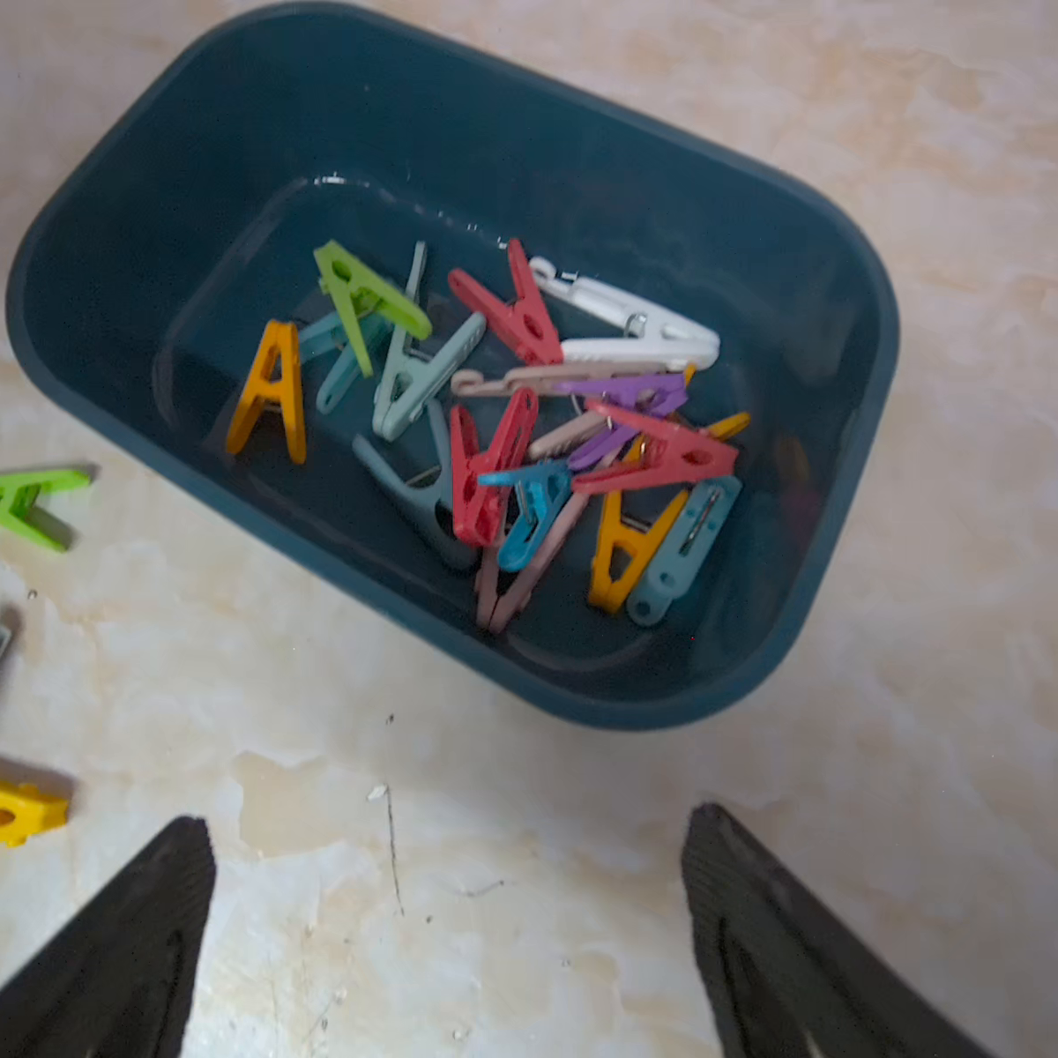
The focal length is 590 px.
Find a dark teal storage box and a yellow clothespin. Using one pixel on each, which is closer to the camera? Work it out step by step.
Dark teal storage box: at (324, 122), depth ≈ 24.1 cm
Yellow clothespin: at (7, 813), depth ≈ 19.0 cm
Depths: 19.0 < 24.1
Answer: yellow clothespin
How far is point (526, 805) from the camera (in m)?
0.192
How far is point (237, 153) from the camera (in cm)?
23.4
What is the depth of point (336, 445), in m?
0.230
